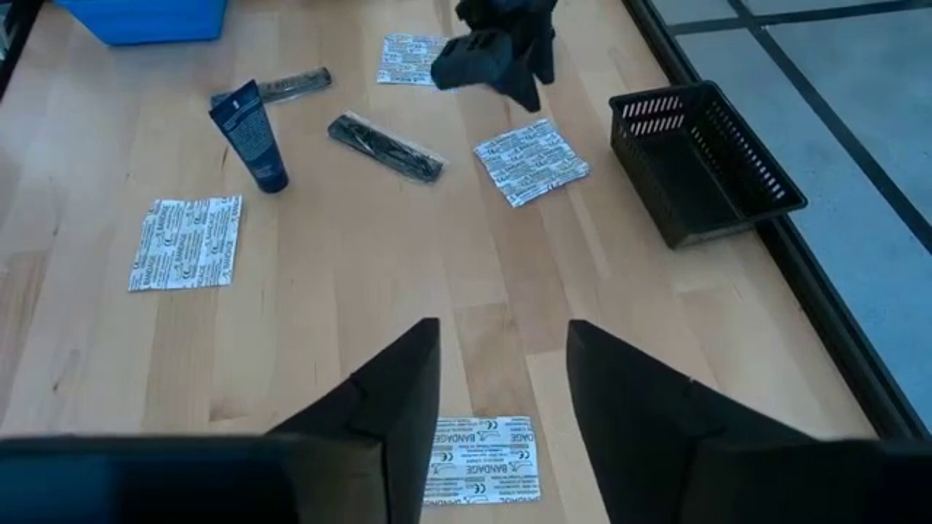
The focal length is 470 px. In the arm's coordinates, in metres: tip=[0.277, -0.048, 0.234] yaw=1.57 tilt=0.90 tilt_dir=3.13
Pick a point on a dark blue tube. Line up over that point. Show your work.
Dark blue tube: pixel (241, 118)
Where the gripper would land: (474, 475)
Gap right in the picture ~ -0.184 m
Gap up in the picture ~ 0.244 m
Picture right, in the arm's axes = (cos(yaw), sin(yaw)) = (cos(1.57), sin(1.57)) = (0.001, 1.000)
Picture up, in the arm's axes = (-sin(yaw), cos(yaw)) = (-1.000, 0.001)
Move = gap right * picture right + gap up * picture up = -0.184 * (0.001, 1.000) + 0.244 * (-1.000, 0.001) = (-0.244, -0.184) m
New position = tip + move = (0.277, -0.048) + (-0.244, -0.184) = (0.033, -0.232) m
Distance to move = sqrt((-0.244)**2 + (-0.184)**2) = 0.306 m
Lined up to begin with (within 0.02 m)? 0.306 >= 0.02, so no
